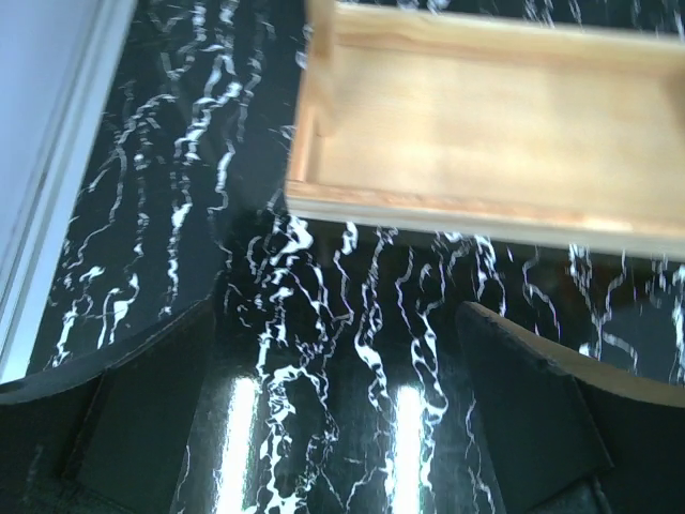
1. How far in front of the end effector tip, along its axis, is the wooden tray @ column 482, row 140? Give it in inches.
The wooden tray @ column 482, row 140 is 12.7 inches ahead.
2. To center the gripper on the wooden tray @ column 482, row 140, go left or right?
Hmm, right.
